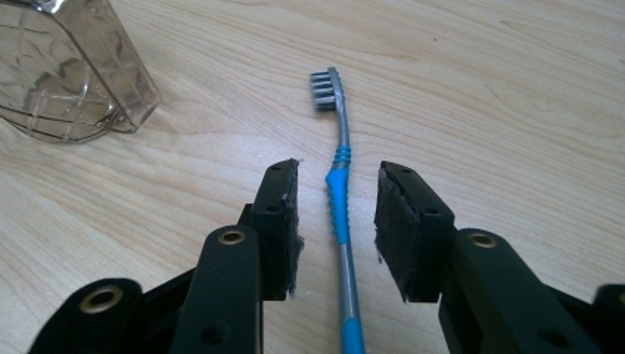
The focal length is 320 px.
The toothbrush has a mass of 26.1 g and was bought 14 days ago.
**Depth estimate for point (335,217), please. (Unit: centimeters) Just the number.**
14.8

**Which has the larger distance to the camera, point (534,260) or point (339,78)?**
point (339,78)

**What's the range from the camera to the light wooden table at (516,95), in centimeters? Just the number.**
19.3

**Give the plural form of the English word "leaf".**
The plural of "leaf" is "leaves".

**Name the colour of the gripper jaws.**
Black

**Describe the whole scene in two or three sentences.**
A blue and grey toothbrush lies on a light wood-grain surface, with its bristled head pointing away from the camera. Two black gripper jaws reach in from the bottom, one on each side of the toothbrush. Part of a clear, brownish-tinted container is visible in the upper left corner.

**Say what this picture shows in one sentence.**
The picture shows a robot gripper with its open jaws on either side of a toothbrush lying on a pale wooden surface.

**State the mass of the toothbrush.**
The toothbrush has a mass of 26.1 g.

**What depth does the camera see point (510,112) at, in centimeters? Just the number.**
18.7

